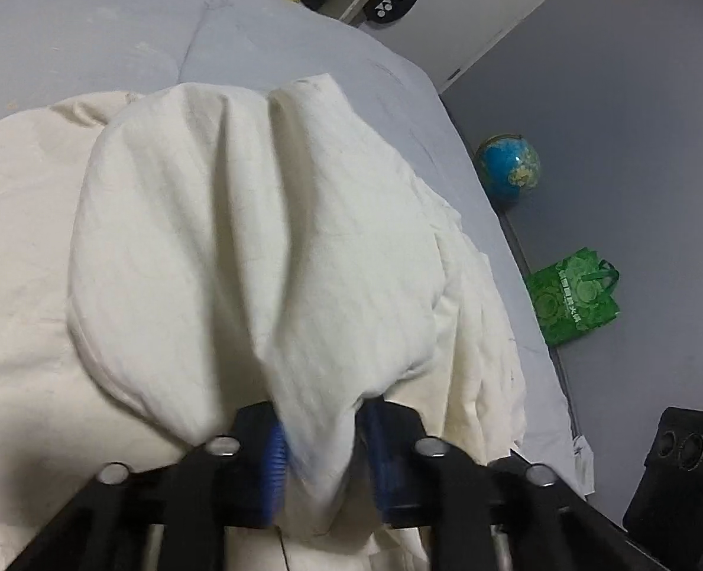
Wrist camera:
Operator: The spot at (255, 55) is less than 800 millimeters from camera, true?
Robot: yep
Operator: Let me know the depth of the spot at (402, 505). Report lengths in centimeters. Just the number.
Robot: 6.6
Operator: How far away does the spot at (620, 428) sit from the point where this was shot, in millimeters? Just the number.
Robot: 1063
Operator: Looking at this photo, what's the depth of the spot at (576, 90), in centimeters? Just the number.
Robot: 140.8
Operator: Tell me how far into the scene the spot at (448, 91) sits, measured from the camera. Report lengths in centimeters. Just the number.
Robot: 216.3
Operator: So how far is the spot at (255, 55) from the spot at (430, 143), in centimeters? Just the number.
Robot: 37.0
